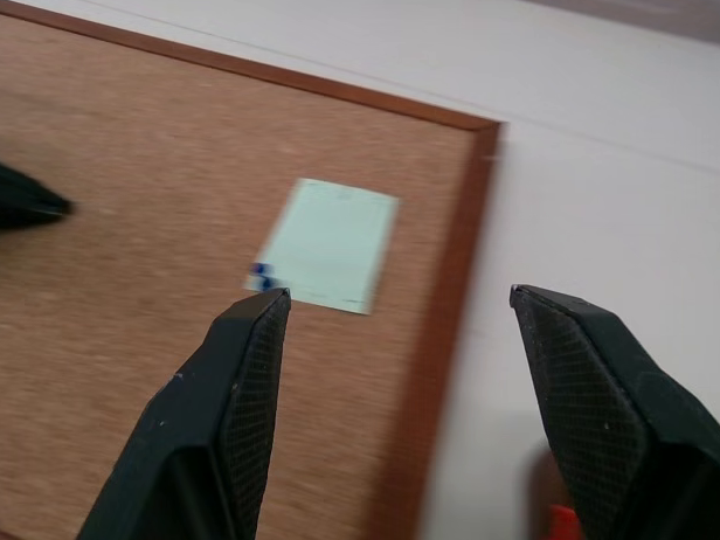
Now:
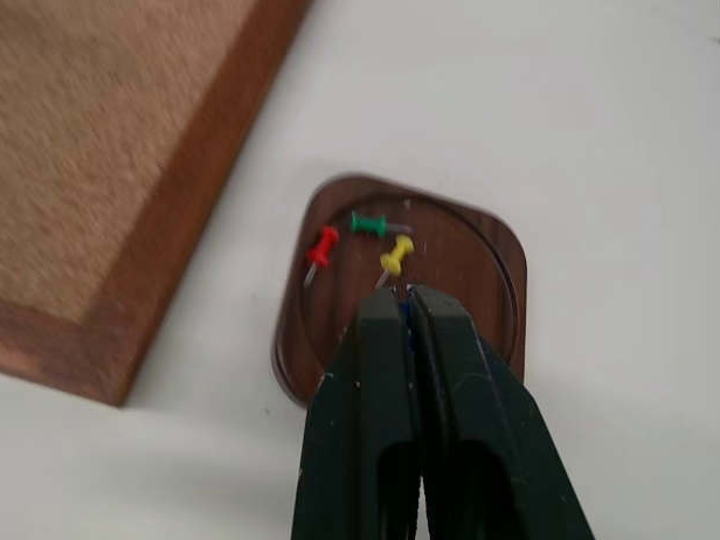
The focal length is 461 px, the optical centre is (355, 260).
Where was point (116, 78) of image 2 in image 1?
[332, 349]
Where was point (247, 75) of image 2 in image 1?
[445, 332]
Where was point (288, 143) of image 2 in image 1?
[490, 396]
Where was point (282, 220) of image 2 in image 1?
[500, 489]
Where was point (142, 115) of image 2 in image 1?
[358, 385]
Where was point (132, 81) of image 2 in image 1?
[346, 350]
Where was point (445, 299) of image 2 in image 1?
on the gripper
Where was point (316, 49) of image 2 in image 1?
[496, 293]
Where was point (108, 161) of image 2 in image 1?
[334, 438]
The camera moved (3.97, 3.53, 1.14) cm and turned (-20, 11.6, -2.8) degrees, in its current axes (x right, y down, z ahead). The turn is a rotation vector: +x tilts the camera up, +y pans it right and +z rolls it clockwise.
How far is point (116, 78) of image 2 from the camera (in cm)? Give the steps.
Match in image 1: (332, 349)
Lens distortion: small
Corrected for the turn = (332, 349) rotated by (20, -11.6, 2.8) degrees = (235, 182)
Disparity in x = 235 − 116 = 119 px
Pixels from centre = 235 − 355 = -120 px
Depth = (focal length × move right − pixels from centre × move ahead) ÷ disparity = (461 × 3.97 − (-120) × 1.14) ÷ 119 = (1830.17 − (-136.8)) ÷ 119 = 1966.97 ÷ 119 = 16.5 cm
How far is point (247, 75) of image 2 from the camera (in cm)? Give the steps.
Match in image 1: (445, 332)
Lens distortion: small
Corrected for the turn = (445, 332) rotated by (20, -11.6, 2.8) degrees = (350, 171)
Disparity in x = 350 − 247 = 103 px
Pixels from centre = 350 − 355 = -5 px
Depth = (focal length × move right − pixels from centre × move ahead) ÷ disparity = (461 × 3.97 − (-5) × 1.14) ÷ 103 = (1830.17 − (-5.7)) ÷ 103 = 1835.87 ÷ 103 = 17.8 cm
